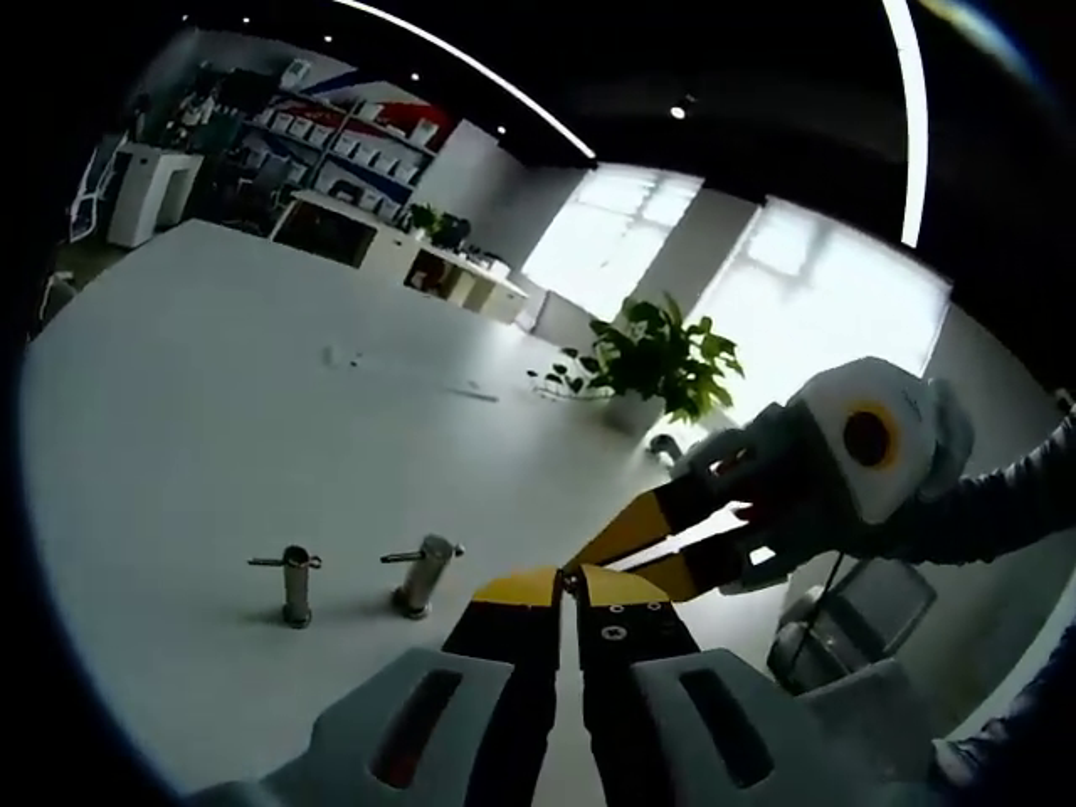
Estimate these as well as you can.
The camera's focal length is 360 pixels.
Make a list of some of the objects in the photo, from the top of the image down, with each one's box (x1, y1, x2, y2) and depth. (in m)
- shelving unit: [244, 89, 437, 198]; 3.258 m
- green potted plant: [410, 203, 440, 239]; 2.596 m
- white cabinet: [360, 227, 419, 284]; 2.260 m
- white cabinet: [462, 282, 526, 324]; 3.130 m
- green potted plant: [528, 294, 743, 435]; 0.822 m

